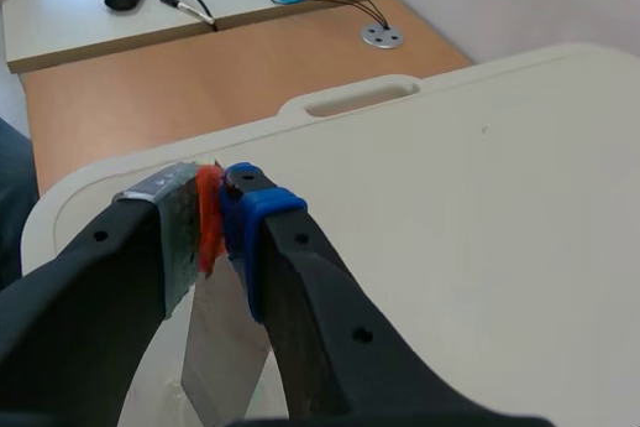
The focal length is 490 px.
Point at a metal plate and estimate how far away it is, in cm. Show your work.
Position in the image: (382, 37)
Edge pixels: (362, 32), (403, 41)
Size in pixels = sqrt((403 - 362)^2 + (41 - 32)^2) = 42 px
Actual size: about 7.2 cm
Depth = focal length * actual size / size in pixels = 490 * 7.2 / 42 = 84.0 cm
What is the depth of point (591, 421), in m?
0.233
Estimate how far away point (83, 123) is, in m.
0.697
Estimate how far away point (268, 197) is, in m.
0.104
